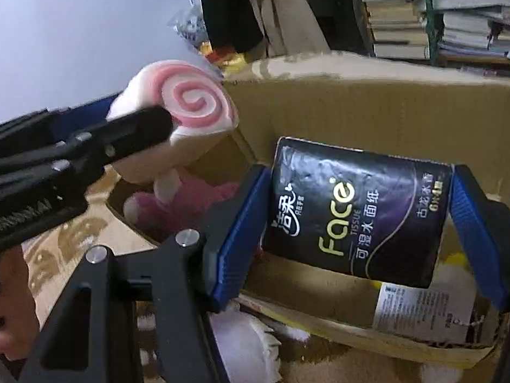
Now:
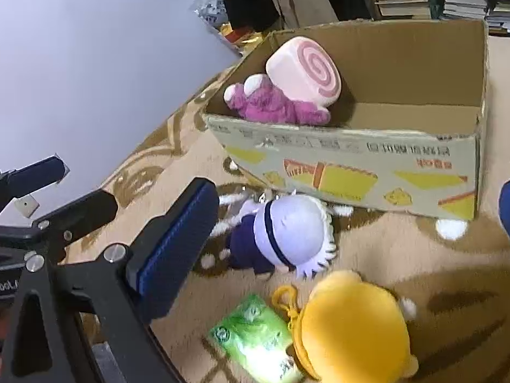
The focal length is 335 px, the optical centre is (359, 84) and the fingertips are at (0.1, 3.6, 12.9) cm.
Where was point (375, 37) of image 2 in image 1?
[368, 102]
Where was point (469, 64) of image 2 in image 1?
[494, 152]
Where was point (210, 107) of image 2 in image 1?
[111, 201]
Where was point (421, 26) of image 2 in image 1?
[428, 93]
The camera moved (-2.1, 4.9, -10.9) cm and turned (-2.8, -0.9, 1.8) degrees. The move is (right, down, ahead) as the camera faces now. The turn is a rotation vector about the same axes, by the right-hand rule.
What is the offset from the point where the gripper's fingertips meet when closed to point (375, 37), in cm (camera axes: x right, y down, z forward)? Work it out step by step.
Same point in image 1: (368, 102)
Lens distortion: small
With the camera's turn undone = (368, 102) rotated by (2.8, 0.9, -1.8) degrees = (374, 85)
Parallax in y = 85 - 37 = 48 px
Pixels from centre = 85 - 84 = 1 px
Depth = (focal length * move down - pixels from centre * move ahead) / parallax = (335 * 4.9 - 1 * (-10.9)) / 48 = (1641.5 - (-10.9)) / 48 = 1652.4 / 48 = 34.4 cm
Right of the camera = (x - centre x) * depth / focal length = (375 - 359) * 34.4 / 335 = 1.6 cm
Down from the camera = (y - centre y) * depth / focal length = (37 - 84) * 34.4 / 335 = -4.8 cm
Offset = (right, down, depth) - fingertips = (1.6, -4.8, 34.4) - (0.1, 3.6, 12.9) = (1.5, -8.4, 21.5) cm
Is that point where the fingertips would close? no
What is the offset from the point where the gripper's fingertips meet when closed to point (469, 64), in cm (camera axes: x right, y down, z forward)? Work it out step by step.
Same point in image 1: (494, 152)
Lens distortion: large, but it mostly cancels out here
With the camera's turn undone = (494, 152) rotated by (2.8, 0.9, -1.8) degrees = (501, 131)
Parallax in y = 131 - 64 = 67 px
Pixels from centre = 131 - 84 = 47 px
Depth = (focal length * move down - pixels from centre * move ahead) / parallax = (335 * 4.9 - 47 * (-10.9)) / 67 = (1641.5 - (-512.3)) / 67 = 2153.8 / 67 = 32.1 cm
Right of the camera ~ 10.9 cm
Down from the camera ~ -2.0 cm
Offset = (right, down, depth) - fingertips = (10.9, -2.0, 32.1) - (0.1, 3.6, 12.9) = (10.8, -5.6, 19.2) cm
Is that point where the fingertips would close? no
